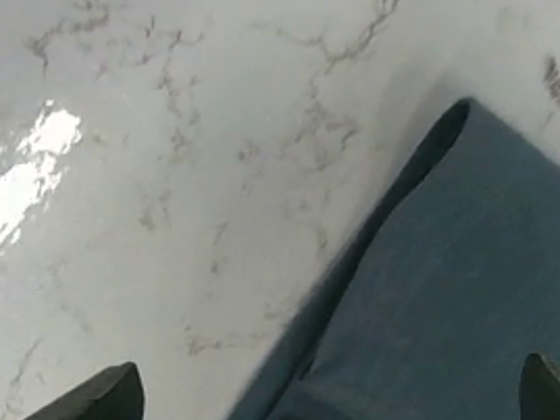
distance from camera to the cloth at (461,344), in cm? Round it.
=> Looking through the camera, the cloth at (461,344) is about 25 centimeters away.
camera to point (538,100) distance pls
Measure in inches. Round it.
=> Along the camera's viewing axis, point (538,100) is 10 inches out.
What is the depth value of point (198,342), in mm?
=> Point (198,342) appears at a camera distance of 240 millimeters.
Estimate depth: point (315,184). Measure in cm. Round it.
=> The distance between the lens and point (315,184) is 24 centimeters.
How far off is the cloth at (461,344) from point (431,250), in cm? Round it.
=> distance from point (431,250) to the cloth at (461,344) is roughly 3 centimeters
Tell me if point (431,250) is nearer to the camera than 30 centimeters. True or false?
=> True.
